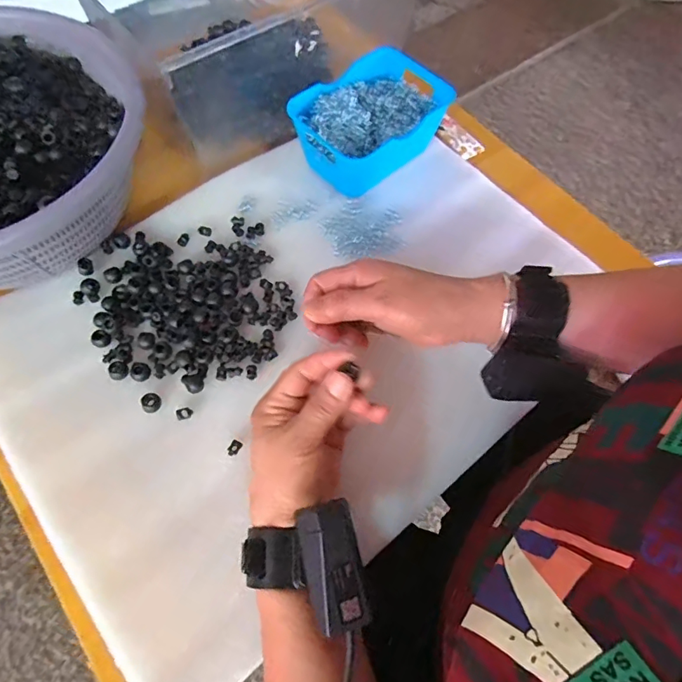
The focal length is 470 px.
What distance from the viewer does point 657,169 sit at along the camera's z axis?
4.136 feet

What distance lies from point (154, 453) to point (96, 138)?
0.946 feet

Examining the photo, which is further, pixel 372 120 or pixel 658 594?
pixel 372 120

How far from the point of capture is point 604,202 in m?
1.167

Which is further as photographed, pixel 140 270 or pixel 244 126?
pixel 244 126

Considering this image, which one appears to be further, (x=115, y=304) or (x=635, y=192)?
(x=635, y=192)

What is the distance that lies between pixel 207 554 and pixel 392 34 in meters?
1.802

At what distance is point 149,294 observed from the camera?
0.418 meters

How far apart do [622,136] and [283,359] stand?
133.8cm

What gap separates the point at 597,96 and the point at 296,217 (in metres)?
1.358

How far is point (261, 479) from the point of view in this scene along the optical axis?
30.7 centimetres

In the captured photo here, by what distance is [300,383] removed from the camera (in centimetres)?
32.3

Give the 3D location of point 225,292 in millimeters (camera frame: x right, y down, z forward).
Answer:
(-105, -44, 424)

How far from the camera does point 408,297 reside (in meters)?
0.330

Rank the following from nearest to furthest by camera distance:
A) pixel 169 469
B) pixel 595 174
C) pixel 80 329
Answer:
pixel 169 469, pixel 80 329, pixel 595 174

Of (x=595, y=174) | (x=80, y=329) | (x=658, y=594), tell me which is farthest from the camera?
(x=595, y=174)

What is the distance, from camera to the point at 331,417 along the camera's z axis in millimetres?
304

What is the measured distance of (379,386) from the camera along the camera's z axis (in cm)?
39.1

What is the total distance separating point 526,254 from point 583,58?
1373 mm

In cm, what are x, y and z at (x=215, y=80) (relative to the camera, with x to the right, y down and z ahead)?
(-13.5, -28.1, 50.9)

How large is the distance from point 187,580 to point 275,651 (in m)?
0.084

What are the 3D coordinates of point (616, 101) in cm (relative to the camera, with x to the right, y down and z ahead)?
(81.8, -71.1, 138.6)

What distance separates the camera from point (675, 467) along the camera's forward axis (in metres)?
0.179
